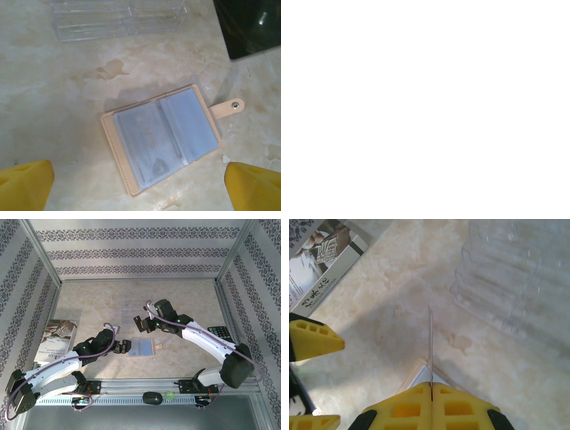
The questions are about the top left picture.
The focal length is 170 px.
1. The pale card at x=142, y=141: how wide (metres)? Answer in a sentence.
To grasp the pale card at x=142, y=141, the gripper must open about 0.063 metres.
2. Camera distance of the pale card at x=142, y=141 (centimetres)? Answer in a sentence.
Along the camera's viewing axis, the pale card at x=142, y=141 is 21.7 centimetres out.
